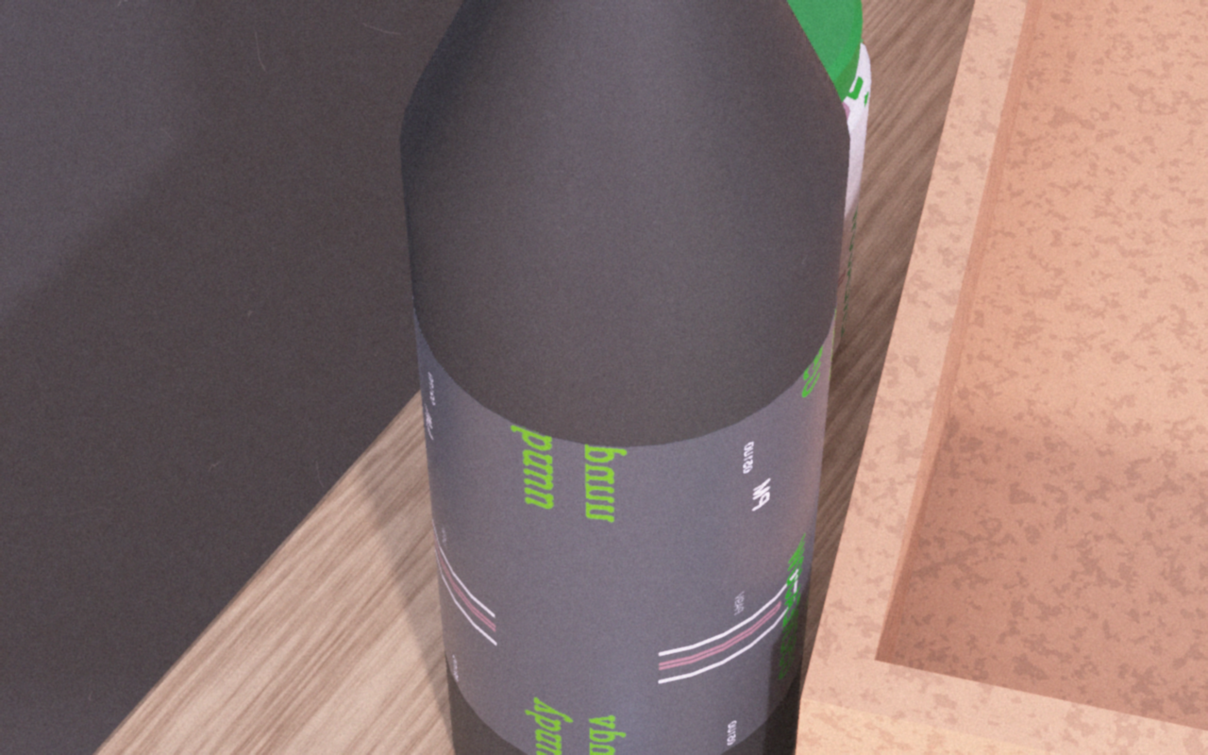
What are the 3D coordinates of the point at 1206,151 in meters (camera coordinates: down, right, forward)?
(-0.058, 0.155, 0.713)

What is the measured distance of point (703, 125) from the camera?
1.418ft

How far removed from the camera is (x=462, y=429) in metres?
0.49

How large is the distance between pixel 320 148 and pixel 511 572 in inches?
19.28

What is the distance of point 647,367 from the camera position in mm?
456

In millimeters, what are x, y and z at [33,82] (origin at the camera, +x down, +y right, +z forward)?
(-86, -167, 814)

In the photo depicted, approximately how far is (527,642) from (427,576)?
112 mm

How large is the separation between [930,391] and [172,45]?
1.229 feet

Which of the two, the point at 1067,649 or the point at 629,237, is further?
the point at 1067,649

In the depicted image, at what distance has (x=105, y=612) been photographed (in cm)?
99.7

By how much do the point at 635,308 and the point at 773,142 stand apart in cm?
3.4

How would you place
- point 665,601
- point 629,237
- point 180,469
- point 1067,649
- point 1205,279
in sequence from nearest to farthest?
1. point 629,237
2. point 665,601
3. point 1067,649
4. point 1205,279
5. point 180,469

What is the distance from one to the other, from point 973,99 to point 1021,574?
0.355ft

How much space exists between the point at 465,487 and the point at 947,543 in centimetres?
16.9

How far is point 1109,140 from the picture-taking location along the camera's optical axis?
0.71 metres

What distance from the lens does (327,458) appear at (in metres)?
1.10

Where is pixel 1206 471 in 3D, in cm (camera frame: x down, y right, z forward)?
(2.2, 14.1, 64.9)

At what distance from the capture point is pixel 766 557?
517mm

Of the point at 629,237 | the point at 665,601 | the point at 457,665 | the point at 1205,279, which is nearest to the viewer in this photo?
the point at 629,237

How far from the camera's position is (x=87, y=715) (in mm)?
1021

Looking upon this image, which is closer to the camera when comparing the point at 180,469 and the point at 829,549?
the point at 829,549

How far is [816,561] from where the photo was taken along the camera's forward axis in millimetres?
640

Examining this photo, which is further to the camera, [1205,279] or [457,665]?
[1205,279]
